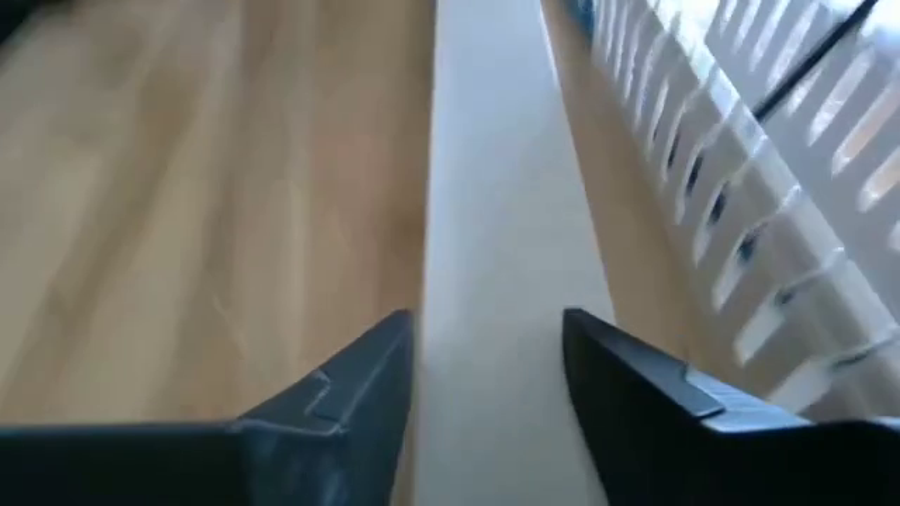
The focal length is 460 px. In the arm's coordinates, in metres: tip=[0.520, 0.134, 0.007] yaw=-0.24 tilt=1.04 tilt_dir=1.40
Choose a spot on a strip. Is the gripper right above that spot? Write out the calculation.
Strip: at (501, 224)
Spot straight below the gripper: (495, 332)
Gap right in the picture: about 0.004 m
Gap up in the picture: about 0.028 m
Picture right, in the arm's axes = (cos(yaw), sin(yaw)) = (cos(-0.24), sin(-0.24)) = (0.971, -0.238)
Picture up, in the arm's axes = (-sin(yaw), cos(yaw)) = (0.238, 0.971)
Move = gap right * picture right + gap up * picture up = 0.004 * (0.971, -0.238) + 0.028 * (0.238, 0.971) = (0.011, 0.026) m
New position = tip + move = (0.520, 0.134) + (0.011, 0.026) = (0.531, 0.160) m
Distance to move = sqrt(0.011^2 + 0.026^2) = 0.028 m
Lined up (within 0.02 m)? 0.028 >= 0.02, so no
